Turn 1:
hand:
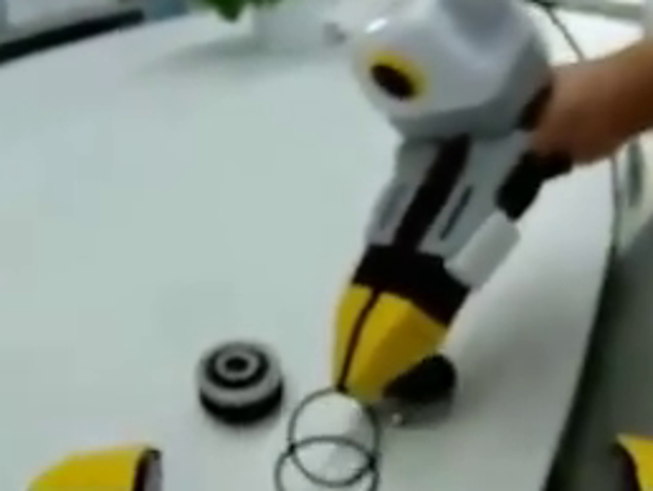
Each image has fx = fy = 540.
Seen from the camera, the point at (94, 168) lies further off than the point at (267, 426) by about 25.5cm.
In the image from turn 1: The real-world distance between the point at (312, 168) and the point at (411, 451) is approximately 31.3cm.
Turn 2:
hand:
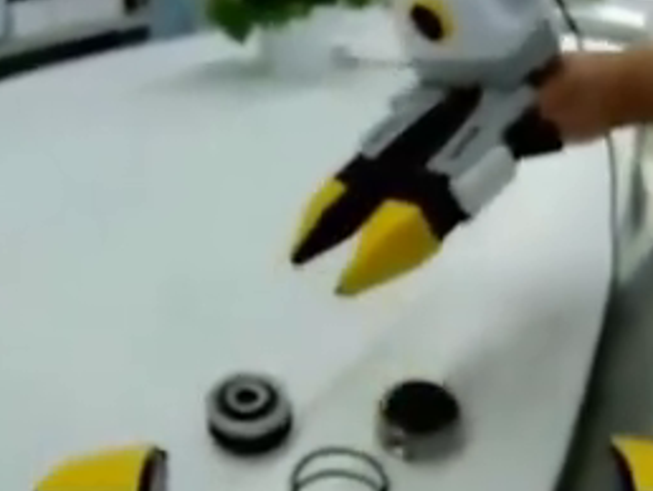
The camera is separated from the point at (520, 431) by 25.5cm.
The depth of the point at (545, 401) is 27.3cm.
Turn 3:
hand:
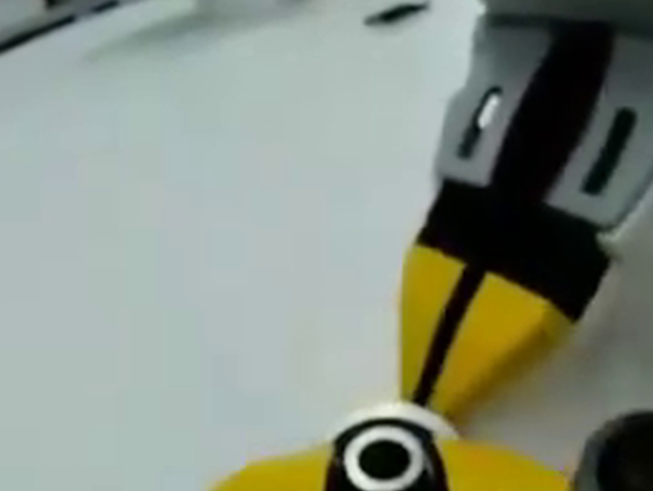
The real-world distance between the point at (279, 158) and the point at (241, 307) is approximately 13.3cm.
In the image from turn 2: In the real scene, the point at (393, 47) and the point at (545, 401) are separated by 106.5cm, point to point.
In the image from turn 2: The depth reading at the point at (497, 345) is 31.5cm.
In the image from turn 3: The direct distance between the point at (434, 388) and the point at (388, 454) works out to 3.6cm.
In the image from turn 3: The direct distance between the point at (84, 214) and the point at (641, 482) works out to 29.5cm.
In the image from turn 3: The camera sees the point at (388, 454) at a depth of 11.2cm.
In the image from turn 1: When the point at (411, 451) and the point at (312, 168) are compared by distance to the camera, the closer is the point at (411, 451).
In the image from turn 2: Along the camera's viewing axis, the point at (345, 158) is 58.4cm out.
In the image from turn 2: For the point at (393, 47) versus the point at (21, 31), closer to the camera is the point at (393, 47).
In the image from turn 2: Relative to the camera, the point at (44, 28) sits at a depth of 213.3cm.
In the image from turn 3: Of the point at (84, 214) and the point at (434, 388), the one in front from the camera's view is the point at (434, 388).
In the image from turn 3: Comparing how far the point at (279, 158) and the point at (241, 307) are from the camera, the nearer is the point at (241, 307).
